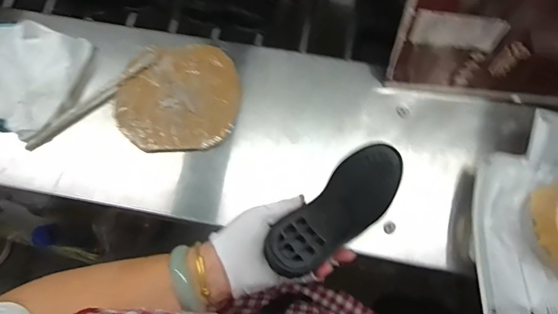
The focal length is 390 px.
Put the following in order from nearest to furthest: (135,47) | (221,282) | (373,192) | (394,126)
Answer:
(221,282), (373,192), (394,126), (135,47)

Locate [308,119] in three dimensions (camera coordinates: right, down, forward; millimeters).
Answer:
(38, -49, 502)

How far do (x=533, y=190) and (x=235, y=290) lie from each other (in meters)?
0.333

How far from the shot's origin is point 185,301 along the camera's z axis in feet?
1.205

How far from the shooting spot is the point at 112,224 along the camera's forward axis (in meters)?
0.794

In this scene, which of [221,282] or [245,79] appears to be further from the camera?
[245,79]

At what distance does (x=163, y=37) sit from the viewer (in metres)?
0.565

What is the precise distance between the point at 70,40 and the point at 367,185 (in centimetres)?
41.3

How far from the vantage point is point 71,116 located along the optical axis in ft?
1.618

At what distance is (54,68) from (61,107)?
0.050 metres

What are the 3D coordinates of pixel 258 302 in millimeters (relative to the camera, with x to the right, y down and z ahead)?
(-27, 189, 508)

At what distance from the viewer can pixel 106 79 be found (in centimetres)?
53.9

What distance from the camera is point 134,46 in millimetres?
548

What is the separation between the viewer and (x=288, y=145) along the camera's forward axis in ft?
1.622

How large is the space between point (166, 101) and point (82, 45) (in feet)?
0.466

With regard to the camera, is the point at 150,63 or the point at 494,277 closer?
the point at 494,277

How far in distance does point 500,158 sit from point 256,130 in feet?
0.921

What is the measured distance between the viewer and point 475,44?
39.6 centimetres

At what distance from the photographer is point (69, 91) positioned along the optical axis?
0.506 meters

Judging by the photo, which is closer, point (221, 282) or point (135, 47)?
point (221, 282)

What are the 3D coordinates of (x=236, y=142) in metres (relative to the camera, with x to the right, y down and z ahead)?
(-0.053, -0.018, 0.489)

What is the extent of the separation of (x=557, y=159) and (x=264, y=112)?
1.092 ft

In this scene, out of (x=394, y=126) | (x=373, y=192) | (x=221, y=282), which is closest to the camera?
(x=221, y=282)
